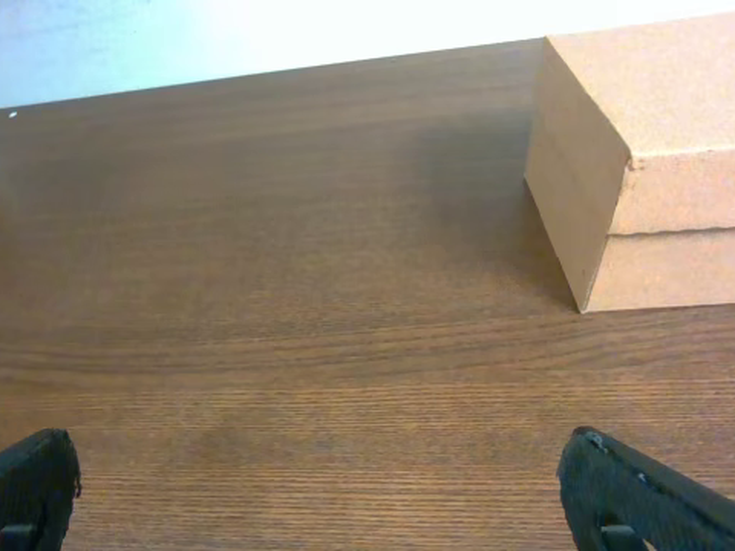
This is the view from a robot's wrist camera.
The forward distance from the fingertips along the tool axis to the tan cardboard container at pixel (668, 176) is 134 mm.
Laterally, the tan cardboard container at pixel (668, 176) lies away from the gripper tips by 145 mm right.
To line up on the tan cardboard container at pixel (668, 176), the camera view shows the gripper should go up.
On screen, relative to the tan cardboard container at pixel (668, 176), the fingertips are lower.
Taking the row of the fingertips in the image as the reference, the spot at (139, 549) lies below it.
